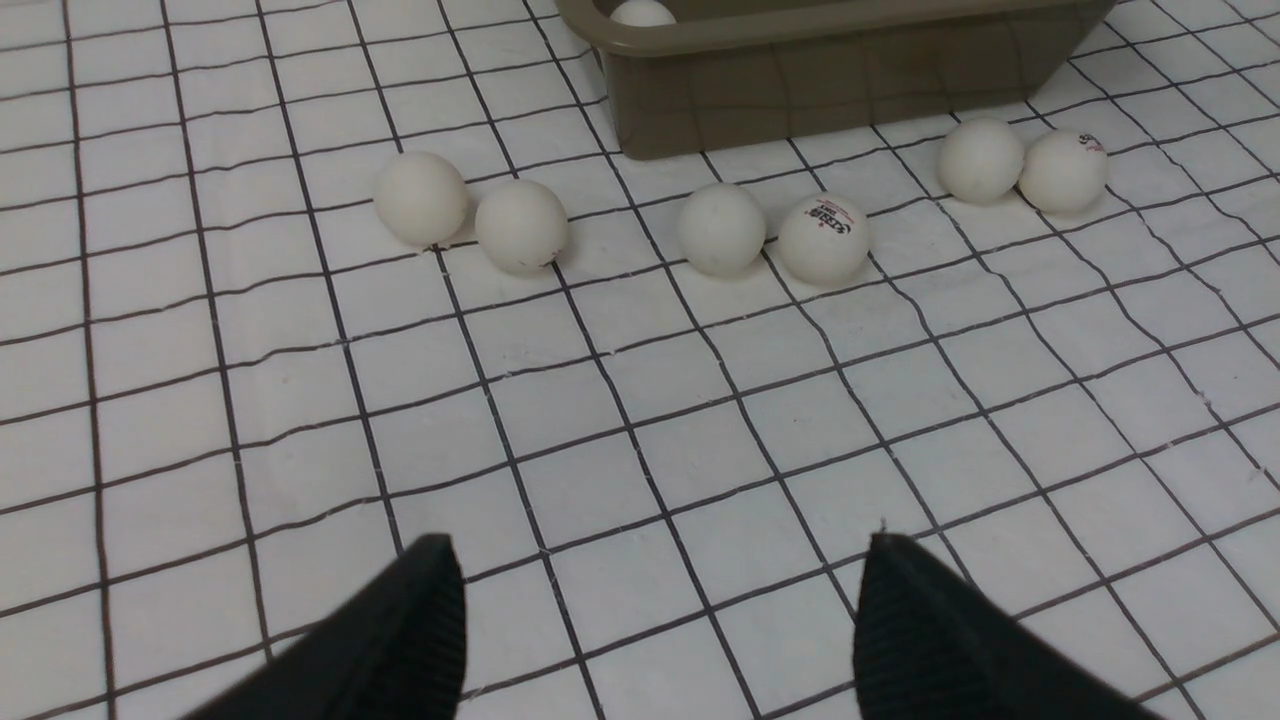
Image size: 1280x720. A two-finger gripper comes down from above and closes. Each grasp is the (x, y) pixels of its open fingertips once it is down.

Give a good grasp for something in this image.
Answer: [[761, 201], [884, 313]]

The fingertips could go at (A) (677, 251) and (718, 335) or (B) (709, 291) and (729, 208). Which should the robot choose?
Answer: B

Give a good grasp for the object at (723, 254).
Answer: [[665, 291], [767, 208]]

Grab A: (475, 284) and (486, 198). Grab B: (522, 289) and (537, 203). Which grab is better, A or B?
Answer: B

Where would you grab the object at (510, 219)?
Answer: [[451, 245], [590, 244]]

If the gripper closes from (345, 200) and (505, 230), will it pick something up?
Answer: No

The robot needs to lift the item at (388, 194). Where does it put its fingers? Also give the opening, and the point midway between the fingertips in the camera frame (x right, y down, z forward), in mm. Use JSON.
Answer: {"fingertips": [[346, 237], [498, 193]], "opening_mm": 73, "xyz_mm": [-101, -72, 414]}

